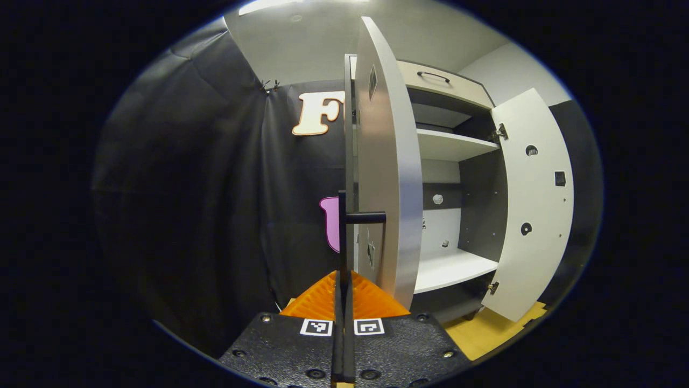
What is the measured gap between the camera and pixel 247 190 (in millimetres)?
640

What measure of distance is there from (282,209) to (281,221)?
61 millimetres

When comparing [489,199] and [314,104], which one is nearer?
[489,199]

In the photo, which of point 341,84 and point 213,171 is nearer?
point 213,171

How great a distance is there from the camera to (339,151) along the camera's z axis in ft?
2.390

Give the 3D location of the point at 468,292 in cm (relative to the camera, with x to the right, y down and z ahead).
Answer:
(54.0, 47.5, 49.3)

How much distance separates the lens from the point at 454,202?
2.060 feet

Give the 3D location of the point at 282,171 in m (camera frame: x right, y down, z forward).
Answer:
(-0.276, -0.129, 0.729)

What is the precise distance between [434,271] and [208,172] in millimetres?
774

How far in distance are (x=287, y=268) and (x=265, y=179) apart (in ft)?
1.599

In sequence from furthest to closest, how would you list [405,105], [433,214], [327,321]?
[433,214] → [405,105] → [327,321]

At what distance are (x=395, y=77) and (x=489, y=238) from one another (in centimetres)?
63.7

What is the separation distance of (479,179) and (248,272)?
1.014 meters

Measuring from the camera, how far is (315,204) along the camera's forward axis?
0.733m

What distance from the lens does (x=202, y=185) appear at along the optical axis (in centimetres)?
36.7

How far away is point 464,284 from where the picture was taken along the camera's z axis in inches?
21.37

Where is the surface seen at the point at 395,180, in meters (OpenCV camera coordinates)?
(0.032, -0.012, 0.105)

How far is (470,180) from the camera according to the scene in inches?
22.01

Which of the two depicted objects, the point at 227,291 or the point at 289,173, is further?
the point at 289,173

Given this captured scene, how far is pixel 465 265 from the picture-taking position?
432 mm

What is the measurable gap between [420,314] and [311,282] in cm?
82.2

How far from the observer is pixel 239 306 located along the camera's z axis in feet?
1.485

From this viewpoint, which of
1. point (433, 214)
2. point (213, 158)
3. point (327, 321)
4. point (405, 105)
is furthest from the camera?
point (433, 214)
